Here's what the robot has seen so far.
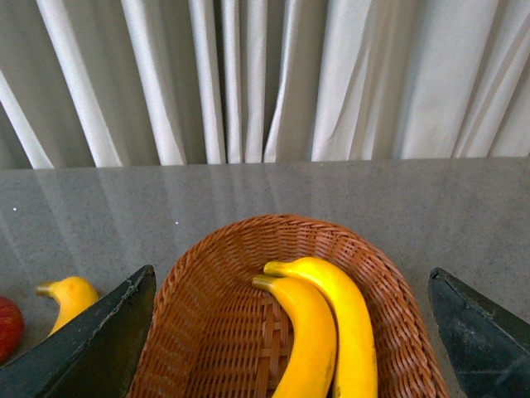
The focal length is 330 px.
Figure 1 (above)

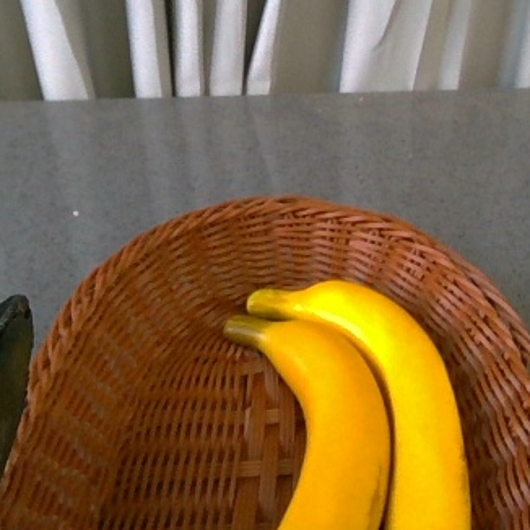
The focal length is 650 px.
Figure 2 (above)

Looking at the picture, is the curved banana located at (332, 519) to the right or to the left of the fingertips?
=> right
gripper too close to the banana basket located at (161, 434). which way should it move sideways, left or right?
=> right
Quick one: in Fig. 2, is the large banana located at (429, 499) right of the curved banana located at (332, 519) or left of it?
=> right
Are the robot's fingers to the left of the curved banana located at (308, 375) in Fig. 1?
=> Yes.
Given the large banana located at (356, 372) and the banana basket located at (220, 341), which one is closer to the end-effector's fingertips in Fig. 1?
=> large banana
